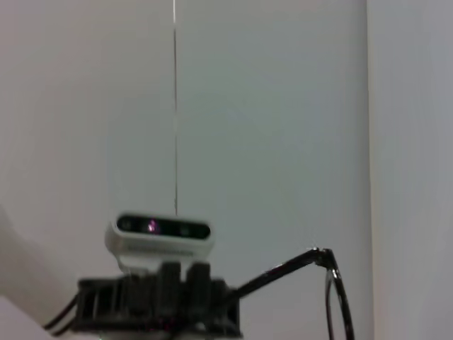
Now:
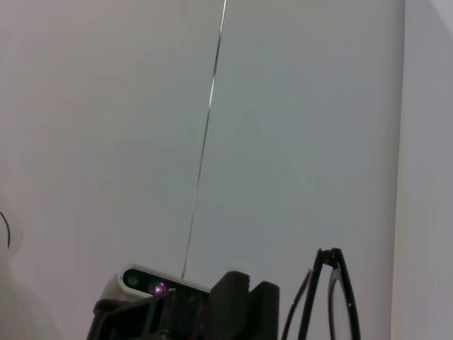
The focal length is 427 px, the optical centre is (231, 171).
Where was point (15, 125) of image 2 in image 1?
out of view
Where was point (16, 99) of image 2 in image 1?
out of view
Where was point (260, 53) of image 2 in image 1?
out of view
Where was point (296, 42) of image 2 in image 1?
out of view
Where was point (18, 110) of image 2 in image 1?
out of view
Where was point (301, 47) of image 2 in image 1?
out of view
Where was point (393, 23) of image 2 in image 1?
out of view
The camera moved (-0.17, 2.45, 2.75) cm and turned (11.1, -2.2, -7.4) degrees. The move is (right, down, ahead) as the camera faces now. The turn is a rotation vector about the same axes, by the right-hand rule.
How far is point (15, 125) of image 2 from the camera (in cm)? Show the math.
Match in image 1: out of view, so can't triangulate
Estimated depth ~ 52.9 cm
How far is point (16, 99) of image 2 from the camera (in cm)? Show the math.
Match in image 1: out of view, so can't triangulate
Estimated depth ~ 53.6 cm
